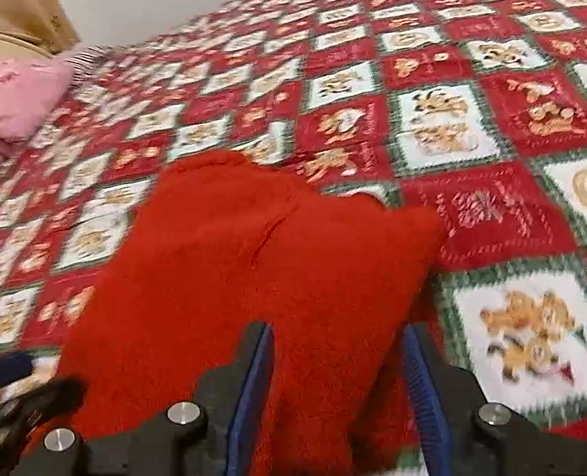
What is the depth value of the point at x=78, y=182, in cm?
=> That's 55.5 centimetres.
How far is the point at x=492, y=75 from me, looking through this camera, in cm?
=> About 37.1 centimetres from the camera.
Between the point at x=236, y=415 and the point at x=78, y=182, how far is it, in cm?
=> It's about 57.3 centimetres.
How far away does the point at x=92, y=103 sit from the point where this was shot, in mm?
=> The point at x=92, y=103 sits about 898 millimetres away.
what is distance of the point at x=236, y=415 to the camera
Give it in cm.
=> It's about 8.0 centimetres away.
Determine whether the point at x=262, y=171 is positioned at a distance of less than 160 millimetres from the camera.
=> No
